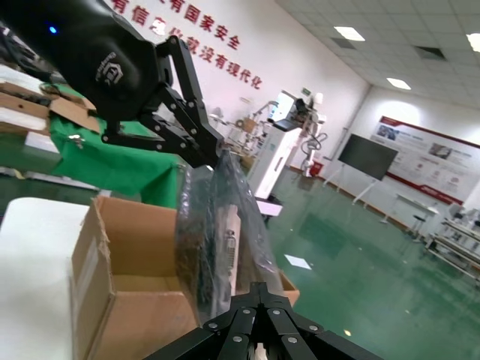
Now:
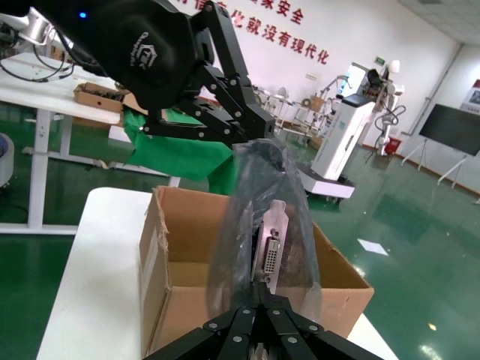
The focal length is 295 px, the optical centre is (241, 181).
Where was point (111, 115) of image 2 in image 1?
[34, 121]
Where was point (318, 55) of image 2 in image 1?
[252, 80]
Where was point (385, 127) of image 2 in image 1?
[310, 151]
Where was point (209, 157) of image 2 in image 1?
[143, 171]
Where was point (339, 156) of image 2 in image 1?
[269, 176]
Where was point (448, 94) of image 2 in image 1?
[361, 126]
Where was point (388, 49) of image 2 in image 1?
[312, 82]
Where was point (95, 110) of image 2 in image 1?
[16, 114]
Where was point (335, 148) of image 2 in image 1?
[266, 168]
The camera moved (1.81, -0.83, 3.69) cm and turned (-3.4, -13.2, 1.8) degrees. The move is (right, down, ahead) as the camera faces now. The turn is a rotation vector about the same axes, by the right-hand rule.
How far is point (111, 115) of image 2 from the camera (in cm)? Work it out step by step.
In image 1: (34, 121)
Lens distortion: small
With the camera's turn undone = (34, 121) rotated by (3.4, 13.2, -1.8) degrees = (119, 116)
Shift in x = 119 - 111 = 8 px, too small to triangulate
Depth by eye ≈ 134.2 cm
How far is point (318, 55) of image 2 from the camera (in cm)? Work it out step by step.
In image 1: (252, 80)
Lens distortion: small
With the camera's turn undone = (252, 80) rotated by (3.4, 13.2, -1.8) degrees = (319, 55)
Shift in x = 319 - 318 = 1 px, too small to triangulate
Depth by eye ≈ 596.7 cm
